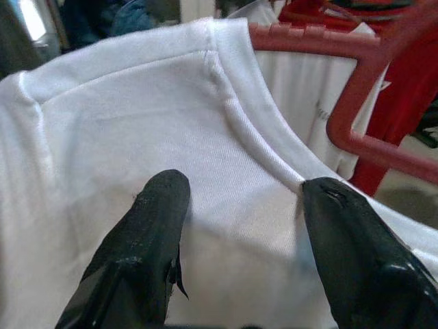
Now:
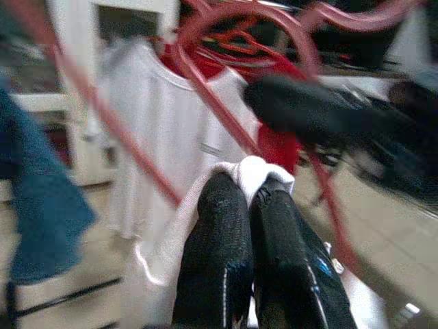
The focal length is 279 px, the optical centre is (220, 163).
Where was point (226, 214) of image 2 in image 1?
on the gripper
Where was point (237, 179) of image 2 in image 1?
moved
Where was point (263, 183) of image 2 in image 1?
moved
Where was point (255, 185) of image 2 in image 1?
moved
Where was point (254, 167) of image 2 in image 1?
moved
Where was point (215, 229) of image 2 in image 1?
on the gripper
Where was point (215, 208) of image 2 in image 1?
on the gripper
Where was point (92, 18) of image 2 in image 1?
out of view
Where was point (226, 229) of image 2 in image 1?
on the gripper
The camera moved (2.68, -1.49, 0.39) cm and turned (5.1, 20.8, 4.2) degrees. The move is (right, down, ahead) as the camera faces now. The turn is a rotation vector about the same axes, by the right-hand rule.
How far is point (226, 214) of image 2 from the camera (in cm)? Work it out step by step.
Match in image 1: it moves with the camera, so can't triangulate
Estimated depth ≈ 6.8 cm
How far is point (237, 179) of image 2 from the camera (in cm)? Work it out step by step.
Match in image 1: it moved, so can't triangulate
Estimated depth ≈ 8.3 cm
